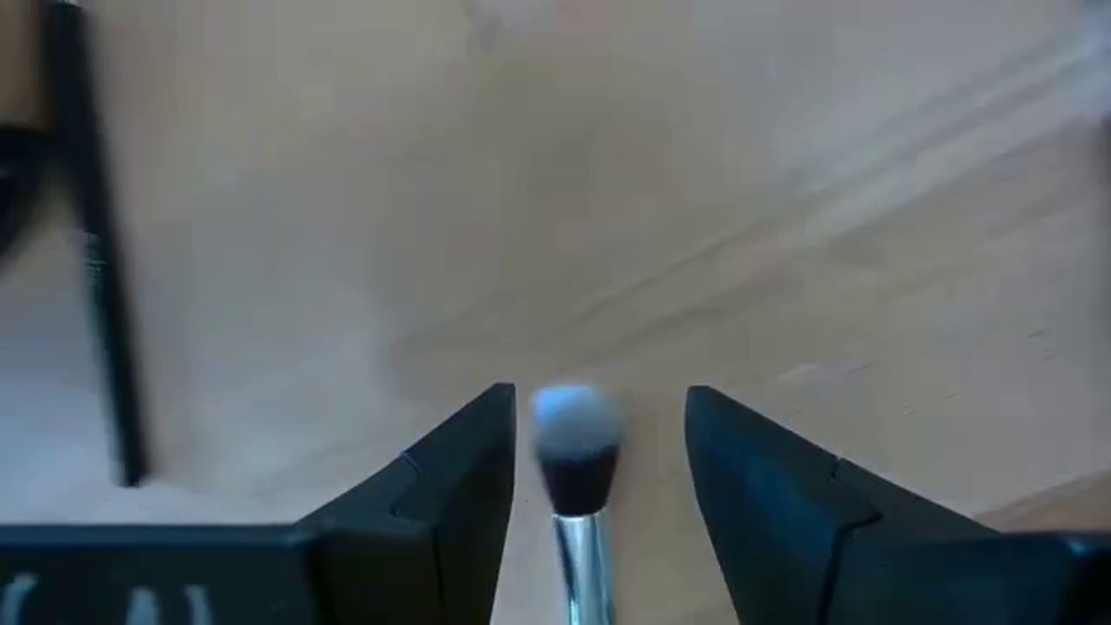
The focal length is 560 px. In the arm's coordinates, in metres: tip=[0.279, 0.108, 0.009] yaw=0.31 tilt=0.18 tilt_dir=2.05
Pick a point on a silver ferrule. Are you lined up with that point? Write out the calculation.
Silver ferrule: pixel (580, 530)
Where the gripper would land: (610, 403)
Error right in the picture: about -0.006 m
Error up in the picture: about -0.029 m
Picture right, in the arm's axes = (cos(yaw), sin(yaw)) = (cos(0.31), sin(0.31)) = (0.952, 0.305)
Picture up, in the arm's axes = (-sin(yaw), cos(yaw)) = (-0.305, 0.952)
Move = error right * picture right + error up * picture up = -0.006 * (0.952, 0.305) + (-0.029) * (-0.305, 0.952) = (0.003, -0.029) m
New position = tip + move = (0.279, 0.108) + (0.003, -0.029) = (0.282, 0.079) m
Distance to move = sqrt(0.003^2 + (-0.029)^2) = 0.029 m
Lined up (within 0.02 m)? 0.029 >= 0.02, so no
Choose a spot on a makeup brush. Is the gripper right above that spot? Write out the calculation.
Makeup brush: pixel (577, 414)
Where the gripper would land: (610, 403)
Error right in the picture: about -0.007 m
Error up in the picture: about -0.002 m
Picture right, in the arm's axes = (cos(yaw), sin(yaw)) = (cos(0.31), sin(0.31)) = (0.952, 0.305)
Picture up, in the arm's axes = (-sin(yaw), cos(yaw)) = (-0.305, 0.952)
Move = error right * picture right + error up * picture up = -0.007 * (0.952, 0.305) + (-0.002) * (-0.305, 0.952) = (-0.006, -0.004) m
New position = tip + move = (0.279, 0.108) + (-0.006, -0.004) = (0.273, 0.104) m
Distance to move = sqrt((-0.006)^2 + (-0.004)^2) = 0.007 m
Lined up (within 0.02 m)? 0.007 < 0.02, so yes
